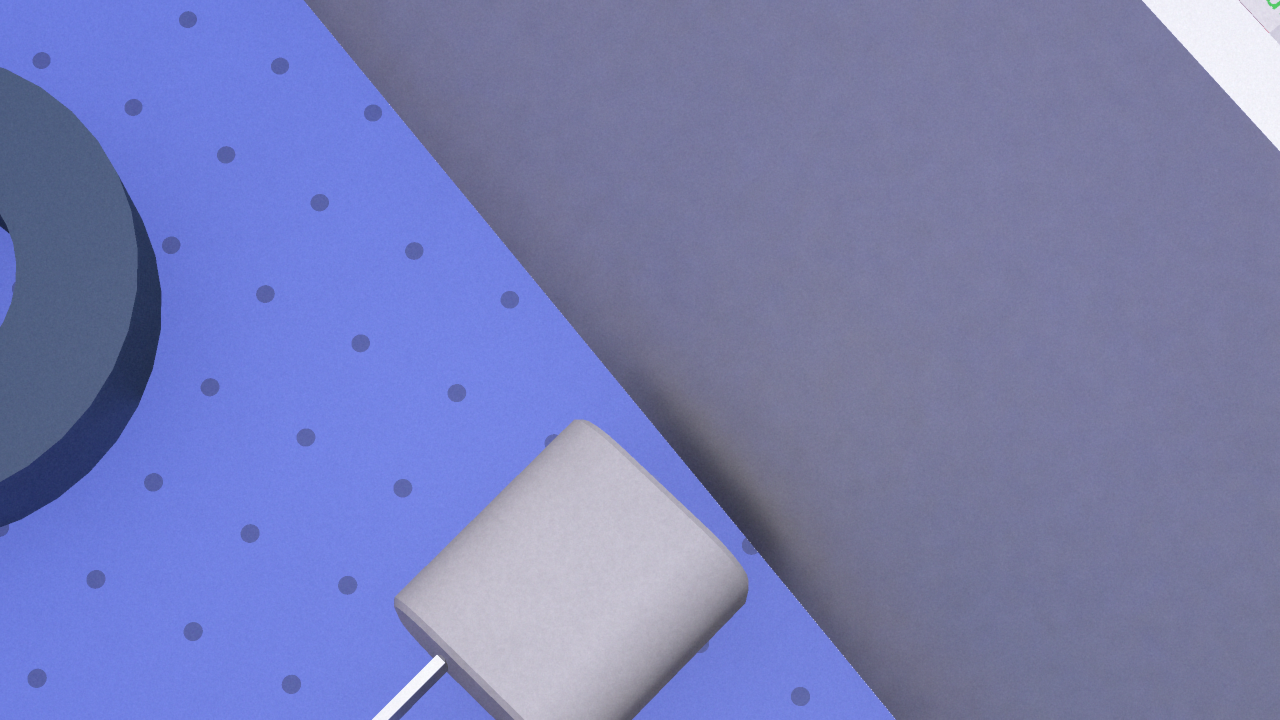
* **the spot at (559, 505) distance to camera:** 341 millimeters
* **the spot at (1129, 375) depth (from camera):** 193 millimeters
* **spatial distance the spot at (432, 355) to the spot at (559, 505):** 42 millimeters
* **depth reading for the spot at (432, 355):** 374 millimeters
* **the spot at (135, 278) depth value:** 356 millimeters
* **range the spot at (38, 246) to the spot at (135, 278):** 14 millimeters
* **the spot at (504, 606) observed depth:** 337 millimeters
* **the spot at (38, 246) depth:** 358 millimeters
